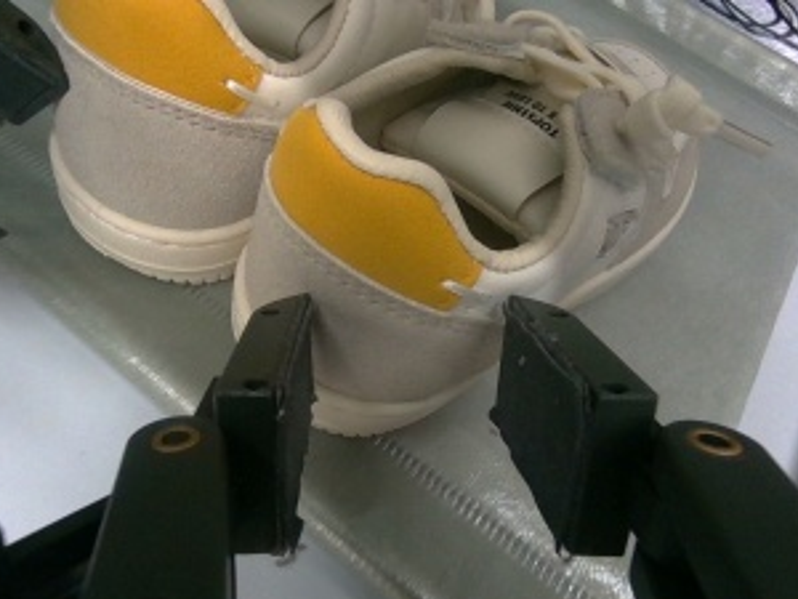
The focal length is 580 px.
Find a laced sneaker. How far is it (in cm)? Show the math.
Location: (482, 177)
Opposite edges: (370, 72), (527, 294)
Size in pixels = √((527 − 370)² + (294 − 72)²) = 272 px
True size ≈ 4.6 cm
Distance from the camera = focal length × true size ÷ size in pixels = 580 × 4.6 ÷ 272 = 9.8 cm
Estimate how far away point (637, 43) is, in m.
0.23
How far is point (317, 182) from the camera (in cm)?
8.8
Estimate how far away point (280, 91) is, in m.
0.11
